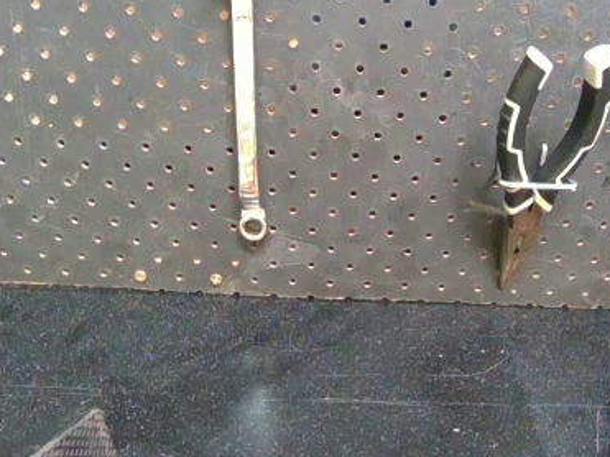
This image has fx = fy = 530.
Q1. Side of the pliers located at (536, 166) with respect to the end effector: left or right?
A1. right

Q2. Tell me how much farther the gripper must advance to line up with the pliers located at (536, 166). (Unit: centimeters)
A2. about 26.0 cm

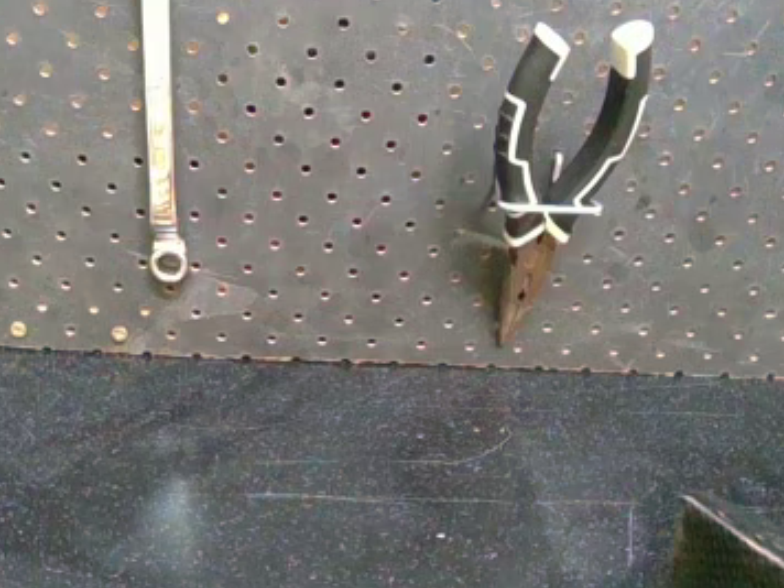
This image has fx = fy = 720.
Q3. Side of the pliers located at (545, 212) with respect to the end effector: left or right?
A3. right

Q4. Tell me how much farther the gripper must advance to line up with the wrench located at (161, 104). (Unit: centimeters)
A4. about 24.8 cm

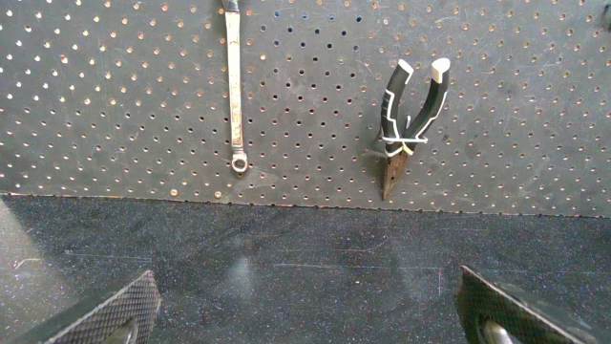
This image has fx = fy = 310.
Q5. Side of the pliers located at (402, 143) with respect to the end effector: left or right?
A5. right

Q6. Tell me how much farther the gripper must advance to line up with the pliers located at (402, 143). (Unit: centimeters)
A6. about 23.1 cm

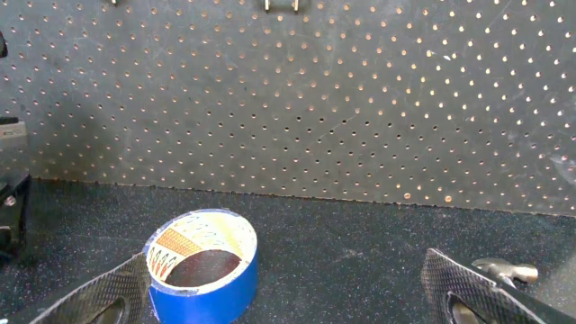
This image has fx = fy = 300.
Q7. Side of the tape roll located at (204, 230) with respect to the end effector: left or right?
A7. left

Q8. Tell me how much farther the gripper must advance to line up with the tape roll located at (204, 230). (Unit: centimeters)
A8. about 13.2 cm

